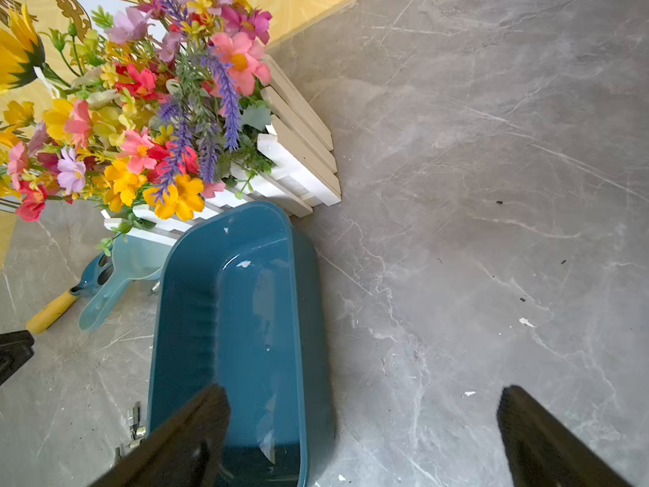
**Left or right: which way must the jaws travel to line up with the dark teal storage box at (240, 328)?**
left

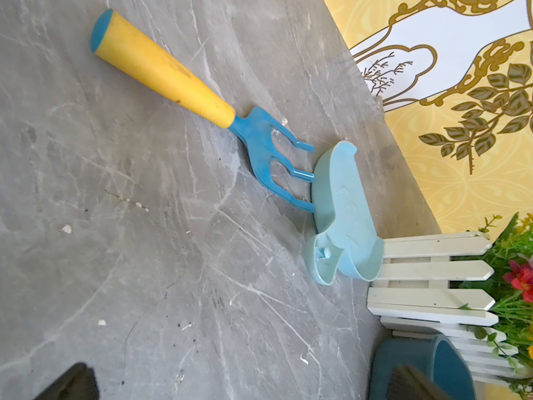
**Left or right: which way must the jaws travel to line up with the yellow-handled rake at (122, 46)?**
left

